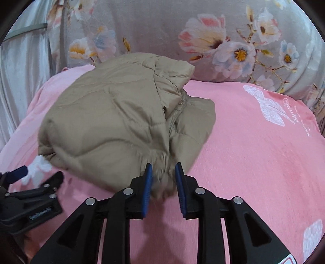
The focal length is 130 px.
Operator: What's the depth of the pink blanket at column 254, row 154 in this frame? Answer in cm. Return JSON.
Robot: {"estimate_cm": 19.2}
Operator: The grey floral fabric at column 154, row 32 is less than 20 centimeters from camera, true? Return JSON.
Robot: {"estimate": false}
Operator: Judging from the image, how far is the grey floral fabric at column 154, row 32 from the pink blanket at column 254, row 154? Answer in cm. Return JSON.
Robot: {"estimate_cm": 49.3}
